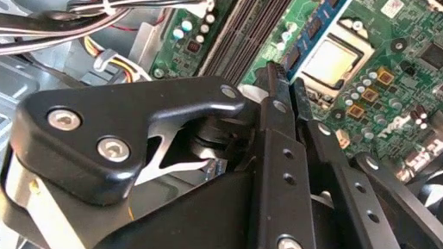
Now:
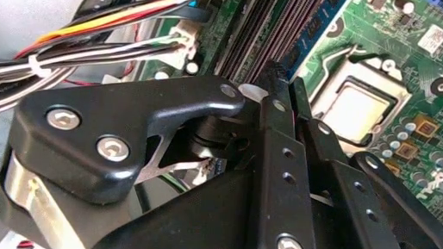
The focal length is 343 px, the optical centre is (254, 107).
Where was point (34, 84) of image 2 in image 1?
[102, 19]
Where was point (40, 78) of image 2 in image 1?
[107, 15]
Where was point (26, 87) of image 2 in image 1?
[96, 21]
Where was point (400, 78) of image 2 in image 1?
[366, 37]
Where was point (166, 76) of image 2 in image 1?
[190, 24]
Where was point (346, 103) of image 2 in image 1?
[324, 54]
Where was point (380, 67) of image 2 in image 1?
[351, 27]
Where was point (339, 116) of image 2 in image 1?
[319, 63]
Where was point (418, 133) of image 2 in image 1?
[380, 81]
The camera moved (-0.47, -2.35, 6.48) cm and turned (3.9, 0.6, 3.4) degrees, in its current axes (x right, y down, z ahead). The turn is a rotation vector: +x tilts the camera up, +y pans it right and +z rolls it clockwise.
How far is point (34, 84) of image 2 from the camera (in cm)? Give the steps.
Match in image 1: (102, 19)
Lens distortion: small
Without the rotation = (102, 19) rotated by (-3.9, -0.6, -3.4) degrees = (96, 52)
Shift in x = 96 - 34 = 62 px
Pixels from centre = 96 - 254 = -158 px
Depth = (focal length * move right - pixels from centre * move ahead) / shift = (343 * (-0.47) - (-158) * 6.48) / 62 = (-161.21 - (-1023.84)) / 62 = 862.63 / 62 = 13.9 cm
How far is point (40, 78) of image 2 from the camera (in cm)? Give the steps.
Match in image 1: (107, 15)
Lens distortion: small
Without the rotation = (107, 15) rotated by (-3.9, -0.6, -3.4) degrees = (100, 48)
Shift in x = 100 - 40 = 60 px
Pixels from centre = 100 - 254 = -154 px
Depth = (focal length * move right - pixels from centre * move ahead) / shift = (343 * (-0.47) - (-154) * 6.48) / 60 = (-161.21 - (-997.92)) / 60 = 836.71 / 60 = 13.9 cm
